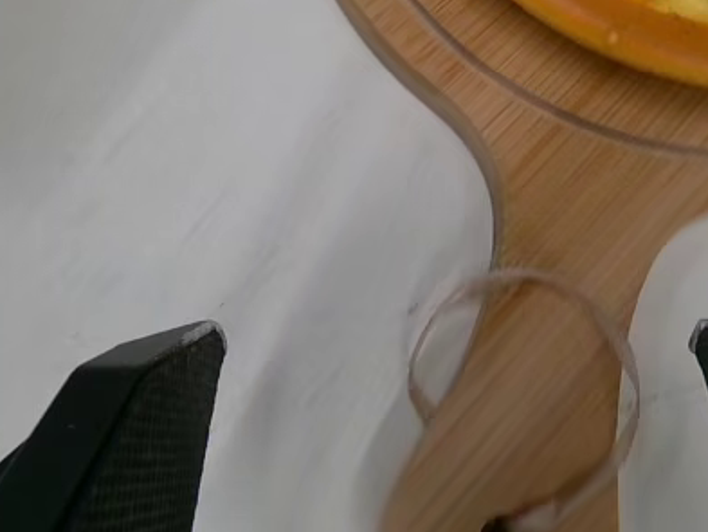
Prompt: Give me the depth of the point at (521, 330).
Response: Estimated at 6 inches.

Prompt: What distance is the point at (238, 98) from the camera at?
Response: Depth: 6 inches.

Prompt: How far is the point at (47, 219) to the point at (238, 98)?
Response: 2 inches

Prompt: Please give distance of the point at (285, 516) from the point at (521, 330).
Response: About 2 inches apart.

